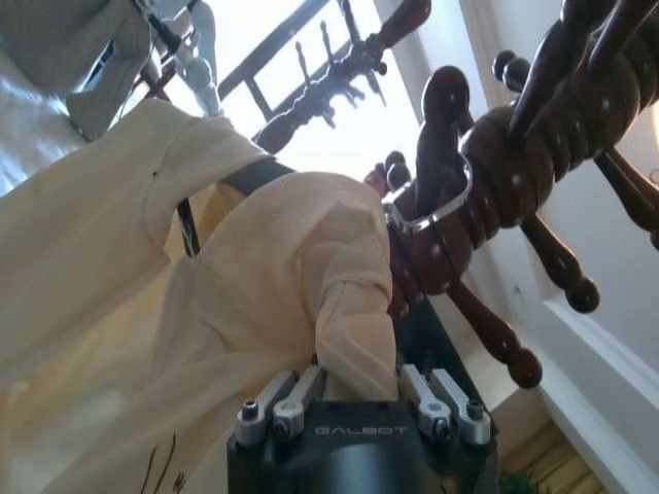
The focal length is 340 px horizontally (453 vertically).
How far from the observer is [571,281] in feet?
1.129

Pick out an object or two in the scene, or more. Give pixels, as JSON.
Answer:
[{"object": "thin black clothes hanger", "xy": [252, 176]}, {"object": "thin pale-yellow long-sleeved garment", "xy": [154, 298]}, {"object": "dark turned-wood coat stand", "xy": [466, 207]}]

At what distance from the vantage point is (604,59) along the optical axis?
29.0cm

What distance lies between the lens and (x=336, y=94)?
110.4 centimetres
